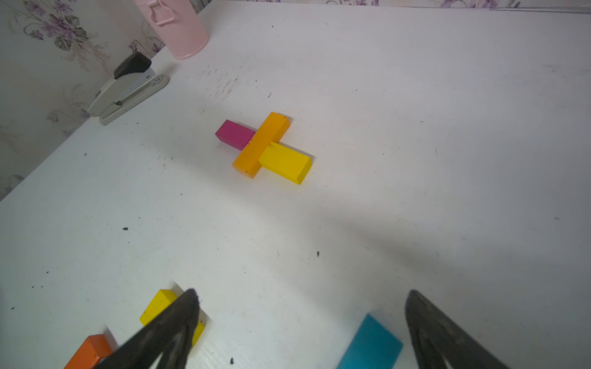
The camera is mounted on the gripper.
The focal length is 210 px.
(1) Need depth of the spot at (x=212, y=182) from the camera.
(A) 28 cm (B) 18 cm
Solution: (A) 28 cm
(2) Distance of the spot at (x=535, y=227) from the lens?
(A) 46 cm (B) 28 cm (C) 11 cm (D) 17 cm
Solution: (D) 17 cm
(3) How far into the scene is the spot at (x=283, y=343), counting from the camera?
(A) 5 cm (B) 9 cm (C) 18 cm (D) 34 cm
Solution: (C) 18 cm
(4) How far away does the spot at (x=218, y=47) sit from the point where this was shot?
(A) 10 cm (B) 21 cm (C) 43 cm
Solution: (C) 43 cm
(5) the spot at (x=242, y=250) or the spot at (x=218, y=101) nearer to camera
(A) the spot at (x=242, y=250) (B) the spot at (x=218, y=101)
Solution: (A) the spot at (x=242, y=250)
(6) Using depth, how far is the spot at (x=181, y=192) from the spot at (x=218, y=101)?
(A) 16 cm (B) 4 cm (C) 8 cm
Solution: (A) 16 cm
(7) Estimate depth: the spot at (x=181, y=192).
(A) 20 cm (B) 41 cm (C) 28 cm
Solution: (C) 28 cm
